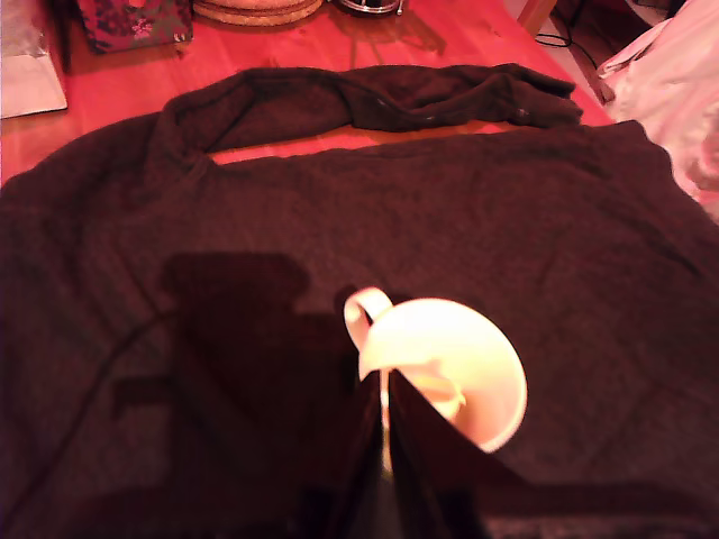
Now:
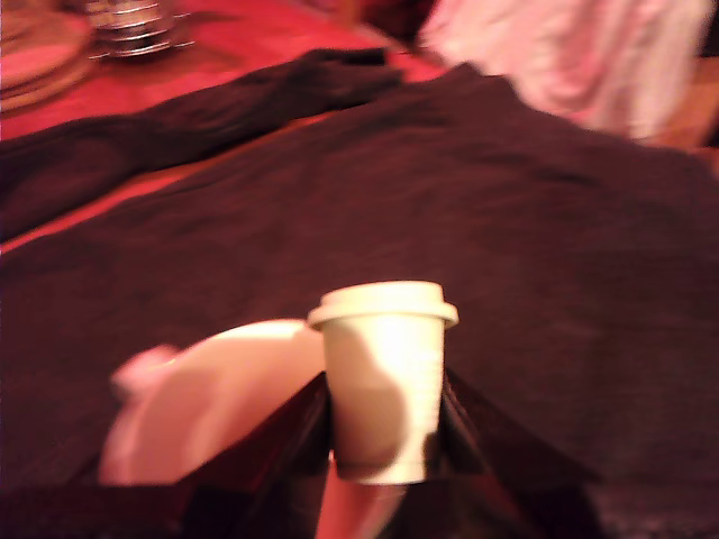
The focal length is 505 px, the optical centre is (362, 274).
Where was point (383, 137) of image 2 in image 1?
[543, 166]
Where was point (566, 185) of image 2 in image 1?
[675, 266]
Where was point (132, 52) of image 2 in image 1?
[361, 7]
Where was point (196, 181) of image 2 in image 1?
[390, 150]
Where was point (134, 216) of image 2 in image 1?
[342, 164]
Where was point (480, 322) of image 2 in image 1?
[570, 345]
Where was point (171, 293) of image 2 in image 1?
[358, 236]
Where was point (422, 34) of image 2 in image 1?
[606, 66]
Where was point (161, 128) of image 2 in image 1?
[380, 100]
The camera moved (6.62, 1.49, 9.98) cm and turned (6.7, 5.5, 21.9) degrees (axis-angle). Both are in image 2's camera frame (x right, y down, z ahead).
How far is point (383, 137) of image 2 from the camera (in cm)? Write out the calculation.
In image 1: (543, 166)
Lens distortion: small
With the camera's turn undone = (543, 166) rotated by (-6.7, -5.5, -21.9) degrees = (448, 180)
Disparity in x = 448 - 383 = 65 px
Pixels from centre = 448 - 362 = 86 px
Depth = (focal length · move right - pixels from centre · move ahead) / disparity = (505 · 6.62 - 86 · 9.98) / 65 = (3343.1 - 858.28) / 65 = 2484.82 / 65 = 38.2 cm
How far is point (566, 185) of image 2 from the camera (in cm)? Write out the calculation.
In image 1: (675, 266)
Lens distortion: small
With the camera's turn undone = (675, 266) rotated by (-6.7, -5.5, -21.9) degrees = (597, 222)
Disparity in y = 222 - 185 = 37 px
Pixels from centre = 222 - 274 = -52 px
Depth = (focal length · move down - pixels from centre · move ahead) / disparity = (505 · 1.49 - (-52) · 9.98) / 37 = (752.45 - (-518.96)) / 37 = 1271.41 / 37 = 34.4 cm
